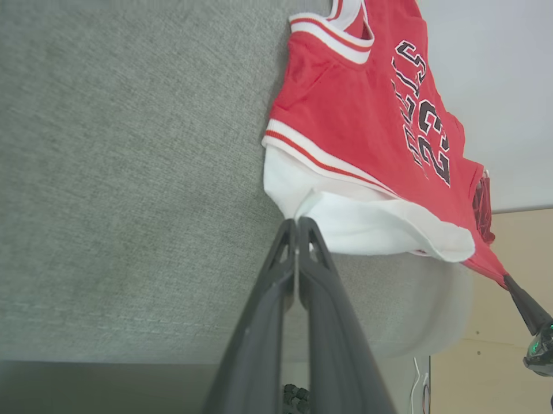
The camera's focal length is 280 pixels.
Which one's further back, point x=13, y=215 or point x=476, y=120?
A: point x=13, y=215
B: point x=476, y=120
B
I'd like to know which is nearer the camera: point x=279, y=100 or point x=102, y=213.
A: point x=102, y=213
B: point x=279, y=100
A
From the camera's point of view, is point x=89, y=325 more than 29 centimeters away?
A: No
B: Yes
A
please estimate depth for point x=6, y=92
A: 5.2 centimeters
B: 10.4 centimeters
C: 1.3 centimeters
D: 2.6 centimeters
B
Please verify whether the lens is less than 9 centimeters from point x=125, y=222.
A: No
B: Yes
A
